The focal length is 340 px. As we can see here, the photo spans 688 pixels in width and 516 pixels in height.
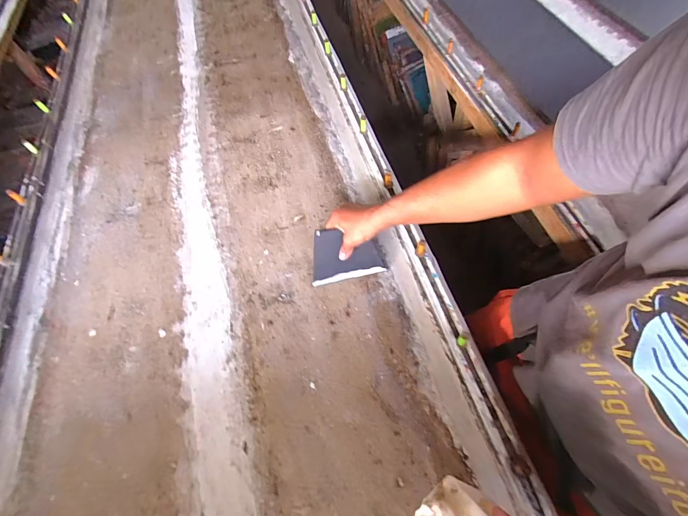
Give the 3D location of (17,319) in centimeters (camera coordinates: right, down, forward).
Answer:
(-67.4, 12.7, 69.9)

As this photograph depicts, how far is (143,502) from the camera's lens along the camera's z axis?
1.747ft

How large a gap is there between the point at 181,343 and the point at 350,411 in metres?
0.350

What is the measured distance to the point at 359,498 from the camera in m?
0.512

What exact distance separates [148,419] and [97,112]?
35.90 inches

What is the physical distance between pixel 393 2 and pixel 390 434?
1.446 metres

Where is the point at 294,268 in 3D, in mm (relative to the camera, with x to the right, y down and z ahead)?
(-104, 23, 717)

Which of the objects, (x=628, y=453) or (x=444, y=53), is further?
(x=444, y=53)

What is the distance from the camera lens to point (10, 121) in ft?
5.234

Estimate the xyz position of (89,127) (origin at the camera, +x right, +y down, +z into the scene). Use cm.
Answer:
(-73.0, -37.5, 97.1)

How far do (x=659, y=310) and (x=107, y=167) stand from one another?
1110 mm

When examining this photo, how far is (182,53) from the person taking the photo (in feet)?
3.634

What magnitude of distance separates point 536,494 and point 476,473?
80 millimetres

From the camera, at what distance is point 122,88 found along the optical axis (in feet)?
3.453

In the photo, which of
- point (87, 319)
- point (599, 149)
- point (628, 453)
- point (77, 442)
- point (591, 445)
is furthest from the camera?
point (87, 319)

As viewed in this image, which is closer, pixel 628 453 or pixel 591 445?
pixel 628 453

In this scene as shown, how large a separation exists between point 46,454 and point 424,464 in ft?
2.058

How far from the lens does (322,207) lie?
2.567 ft

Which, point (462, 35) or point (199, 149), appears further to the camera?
point (462, 35)

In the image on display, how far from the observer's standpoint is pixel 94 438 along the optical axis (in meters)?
0.579

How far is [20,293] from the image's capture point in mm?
734

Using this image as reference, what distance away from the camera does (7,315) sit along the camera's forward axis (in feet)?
2.270

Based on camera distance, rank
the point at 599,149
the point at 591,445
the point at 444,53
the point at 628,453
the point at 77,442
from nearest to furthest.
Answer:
1. the point at 599,149
2. the point at 628,453
3. the point at 591,445
4. the point at 77,442
5. the point at 444,53
